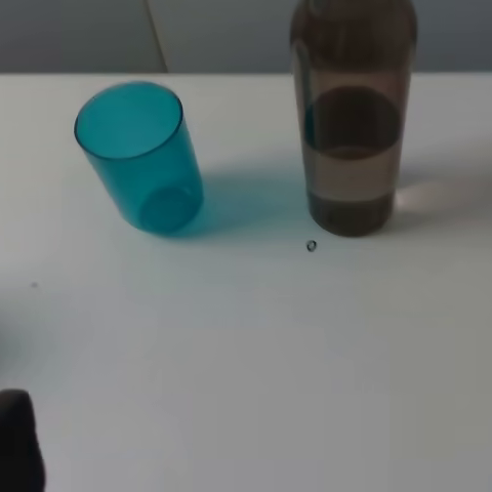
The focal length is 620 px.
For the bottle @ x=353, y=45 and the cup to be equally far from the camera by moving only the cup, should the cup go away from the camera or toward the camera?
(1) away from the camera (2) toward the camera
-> 2
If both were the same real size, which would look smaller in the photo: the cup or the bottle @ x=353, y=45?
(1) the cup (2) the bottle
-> 1
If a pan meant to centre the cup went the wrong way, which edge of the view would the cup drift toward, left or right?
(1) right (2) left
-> 2
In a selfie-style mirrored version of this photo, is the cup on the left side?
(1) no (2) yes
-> 1
